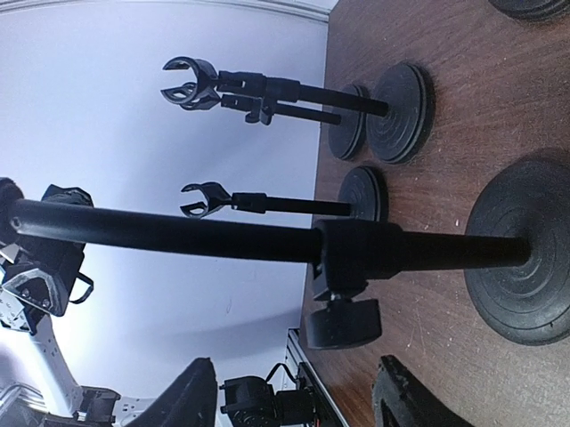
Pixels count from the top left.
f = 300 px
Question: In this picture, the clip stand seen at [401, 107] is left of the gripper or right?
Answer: right

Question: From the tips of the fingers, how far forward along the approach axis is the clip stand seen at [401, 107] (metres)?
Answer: approx. 0.226 m

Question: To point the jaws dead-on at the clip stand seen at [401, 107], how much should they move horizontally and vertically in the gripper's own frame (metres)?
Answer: 0.107 m right and 0.072 m up

